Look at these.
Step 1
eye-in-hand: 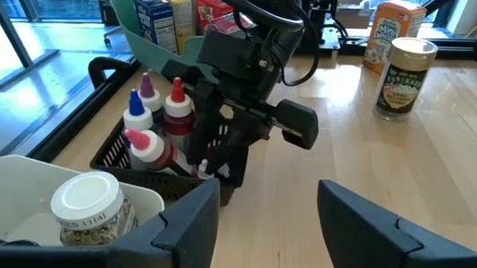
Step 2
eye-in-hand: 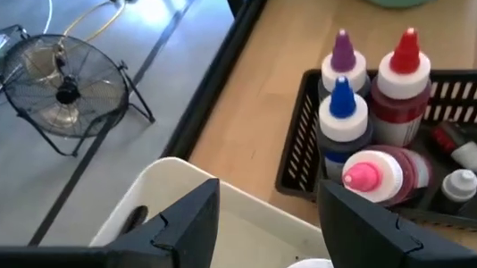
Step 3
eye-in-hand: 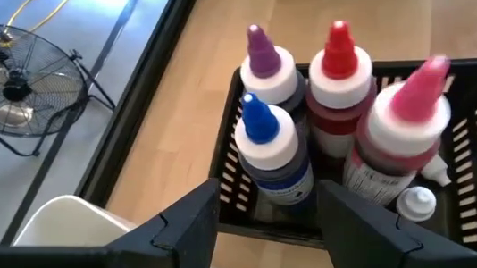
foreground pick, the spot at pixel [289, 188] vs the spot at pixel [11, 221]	The spot at pixel [289, 188].
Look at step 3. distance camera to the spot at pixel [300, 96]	15.0cm.
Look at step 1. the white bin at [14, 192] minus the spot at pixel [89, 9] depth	-311.2cm.
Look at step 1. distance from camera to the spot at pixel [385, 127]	43.8cm.
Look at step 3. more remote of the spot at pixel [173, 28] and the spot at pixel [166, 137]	The spot at pixel [173, 28].
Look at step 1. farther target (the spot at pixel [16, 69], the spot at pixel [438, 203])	The spot at pixel [16, 69].
